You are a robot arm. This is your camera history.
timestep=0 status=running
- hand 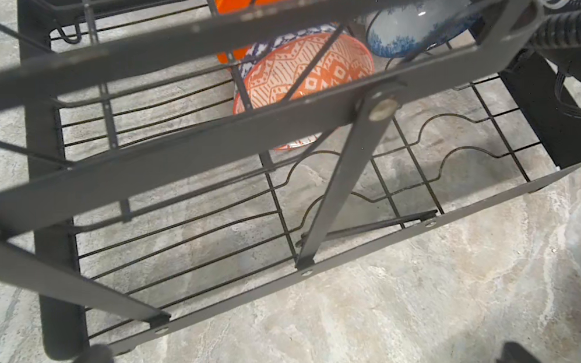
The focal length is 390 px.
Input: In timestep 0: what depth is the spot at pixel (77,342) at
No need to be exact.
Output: 259 millimeters
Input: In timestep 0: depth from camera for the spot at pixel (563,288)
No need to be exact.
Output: 334 millimeters
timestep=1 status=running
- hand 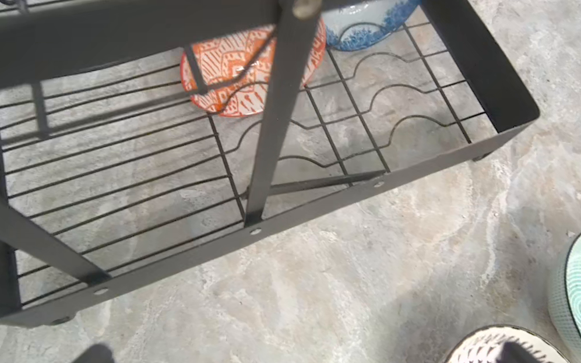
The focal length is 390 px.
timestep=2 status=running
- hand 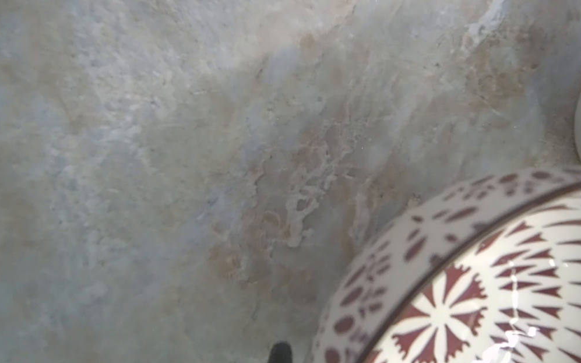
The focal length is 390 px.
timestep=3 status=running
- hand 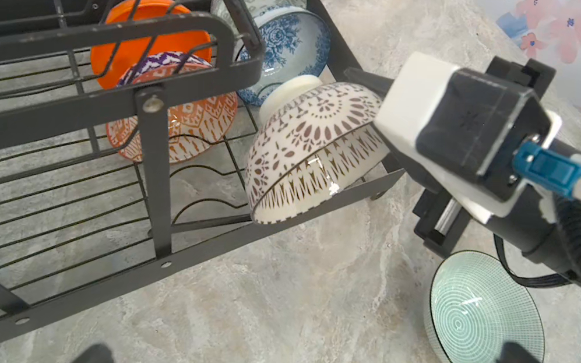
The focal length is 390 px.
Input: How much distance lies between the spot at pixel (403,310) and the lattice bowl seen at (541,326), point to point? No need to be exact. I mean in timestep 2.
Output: 90 millimeters
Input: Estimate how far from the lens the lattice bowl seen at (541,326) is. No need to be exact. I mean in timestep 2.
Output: 125 millimeters
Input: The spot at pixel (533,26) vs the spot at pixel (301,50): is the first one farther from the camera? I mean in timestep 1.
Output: yes
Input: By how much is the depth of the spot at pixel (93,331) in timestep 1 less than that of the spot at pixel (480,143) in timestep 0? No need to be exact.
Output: 87 millimeters
